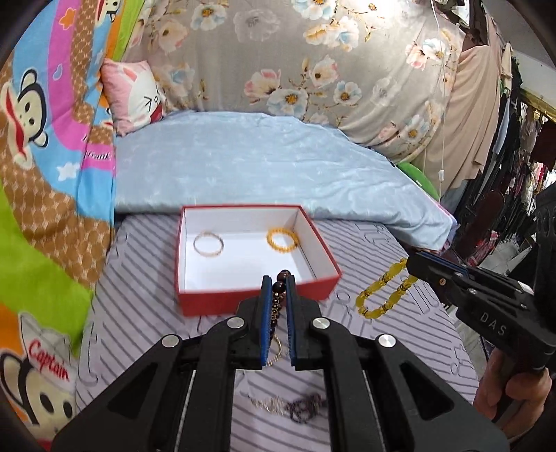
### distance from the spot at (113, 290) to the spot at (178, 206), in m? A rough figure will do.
Looks like 0.21 m.

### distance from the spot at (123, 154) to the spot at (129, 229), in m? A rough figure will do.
Looks like 0.33 m.

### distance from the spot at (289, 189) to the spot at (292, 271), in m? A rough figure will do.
Looks like 0.23 m.

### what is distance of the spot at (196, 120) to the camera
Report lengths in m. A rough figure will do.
About 0.85 m from the camera.

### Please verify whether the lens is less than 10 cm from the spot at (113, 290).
No

